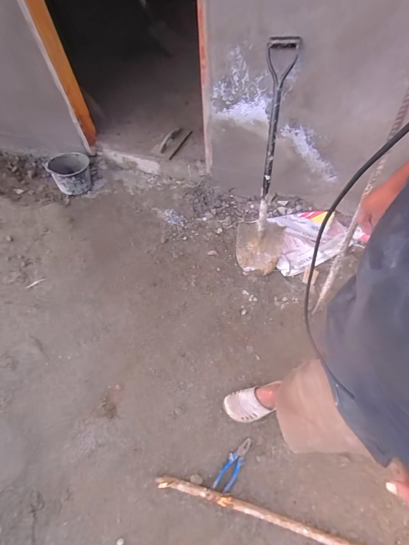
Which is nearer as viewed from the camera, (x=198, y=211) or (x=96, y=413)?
(x=96, y=413)

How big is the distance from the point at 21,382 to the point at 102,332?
0.355 meters

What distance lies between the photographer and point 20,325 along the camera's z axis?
1.304 meters

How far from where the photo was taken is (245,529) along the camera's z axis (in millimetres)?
955

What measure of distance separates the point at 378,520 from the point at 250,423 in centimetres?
48.5

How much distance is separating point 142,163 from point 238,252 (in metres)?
0.898

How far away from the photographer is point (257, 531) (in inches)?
37.46

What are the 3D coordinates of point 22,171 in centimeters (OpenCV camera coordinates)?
(-125.5, -69.6, 203.7)

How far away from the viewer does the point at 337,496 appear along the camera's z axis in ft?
3.334

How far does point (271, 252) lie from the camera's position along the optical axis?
59.33 inches

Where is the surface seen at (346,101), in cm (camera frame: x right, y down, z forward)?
(58.0, -70.0, 120.6)

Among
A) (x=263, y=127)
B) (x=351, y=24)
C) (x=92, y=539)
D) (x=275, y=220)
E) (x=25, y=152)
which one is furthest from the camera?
(x=25, y=152)

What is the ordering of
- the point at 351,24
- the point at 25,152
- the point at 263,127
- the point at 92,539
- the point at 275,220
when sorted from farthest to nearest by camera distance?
the point at 25,152, the point at 275,220, the point at 263,127, the point at 351,24, the point at 92,539

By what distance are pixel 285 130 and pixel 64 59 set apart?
120.2 centimetres

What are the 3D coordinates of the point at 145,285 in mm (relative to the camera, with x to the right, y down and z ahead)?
(-289, 67, 1454)

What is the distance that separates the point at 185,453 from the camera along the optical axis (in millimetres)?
1064

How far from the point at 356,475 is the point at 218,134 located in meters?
1.590

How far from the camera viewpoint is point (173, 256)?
5.217 feet

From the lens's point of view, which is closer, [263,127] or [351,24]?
[351,24]

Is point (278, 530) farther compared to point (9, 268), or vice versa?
point (9, 268)

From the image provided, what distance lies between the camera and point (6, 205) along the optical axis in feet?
5.719

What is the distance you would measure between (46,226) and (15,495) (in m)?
1.222

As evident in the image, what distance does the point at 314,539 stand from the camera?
0.920 meters
